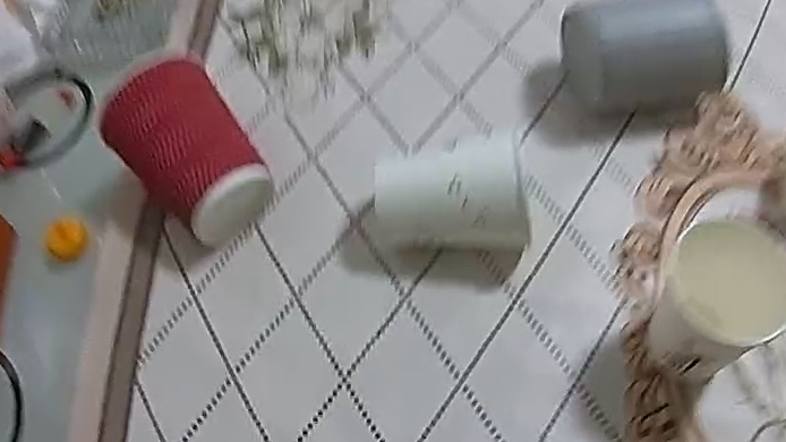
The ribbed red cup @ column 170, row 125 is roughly 72mm across.
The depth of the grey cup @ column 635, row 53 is 418mm.
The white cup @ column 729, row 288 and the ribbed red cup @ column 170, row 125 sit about 335mm from each other.
